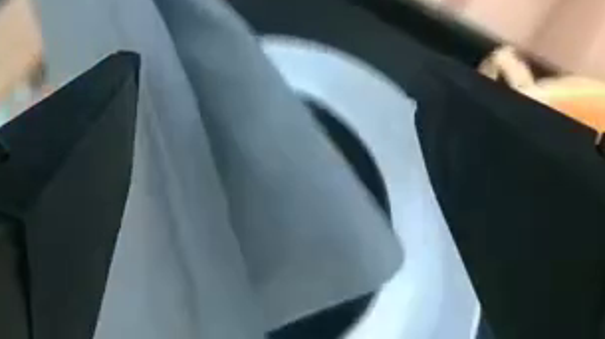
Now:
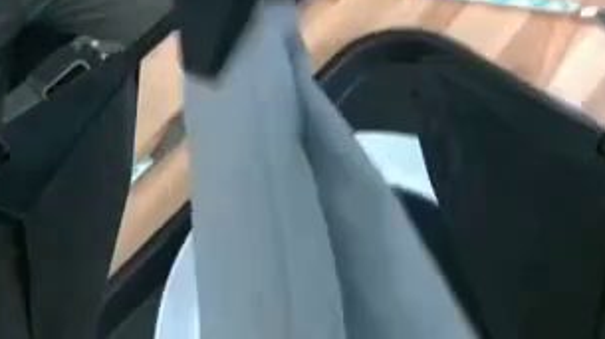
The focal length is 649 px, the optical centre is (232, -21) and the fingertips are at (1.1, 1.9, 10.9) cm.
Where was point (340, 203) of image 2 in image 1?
[199, 50]
